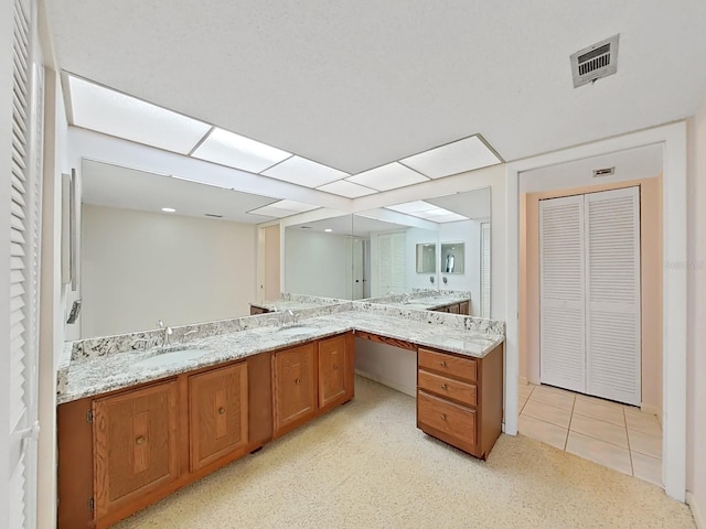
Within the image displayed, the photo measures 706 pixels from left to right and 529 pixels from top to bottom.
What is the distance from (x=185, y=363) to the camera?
1.73 m

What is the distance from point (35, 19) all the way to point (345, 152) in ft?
5.46

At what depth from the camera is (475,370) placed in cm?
197

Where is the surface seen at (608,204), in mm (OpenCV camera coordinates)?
(2648, -623, 2891)

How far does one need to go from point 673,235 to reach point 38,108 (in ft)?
10.7

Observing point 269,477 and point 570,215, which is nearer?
point 269,477

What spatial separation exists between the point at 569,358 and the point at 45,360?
13.9 ft

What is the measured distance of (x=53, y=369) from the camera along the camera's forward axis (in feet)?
3.96

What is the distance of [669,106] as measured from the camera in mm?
1574

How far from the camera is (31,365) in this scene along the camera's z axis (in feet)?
3.13

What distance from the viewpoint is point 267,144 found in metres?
2.10

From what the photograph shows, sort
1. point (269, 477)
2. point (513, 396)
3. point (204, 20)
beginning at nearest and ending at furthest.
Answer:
1. point (204, 20)
2. point (269, 477)
3. point (513, 396)

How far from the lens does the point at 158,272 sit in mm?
2184

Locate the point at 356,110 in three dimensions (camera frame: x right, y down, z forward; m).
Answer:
(0.02, -0.92, 1.66)

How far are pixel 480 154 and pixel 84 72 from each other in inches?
98.1

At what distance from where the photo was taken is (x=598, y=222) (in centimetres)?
295

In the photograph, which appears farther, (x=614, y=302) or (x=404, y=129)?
(x=614, y=302)

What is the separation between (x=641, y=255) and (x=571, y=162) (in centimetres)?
143

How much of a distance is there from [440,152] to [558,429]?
2.59 metres

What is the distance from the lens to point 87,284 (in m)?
1.88

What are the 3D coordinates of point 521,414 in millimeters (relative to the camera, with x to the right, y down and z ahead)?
(1613, 1444, 2674)

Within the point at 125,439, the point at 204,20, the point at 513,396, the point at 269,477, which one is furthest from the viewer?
the point at 513,396

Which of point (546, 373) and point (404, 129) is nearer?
point (404, 129)
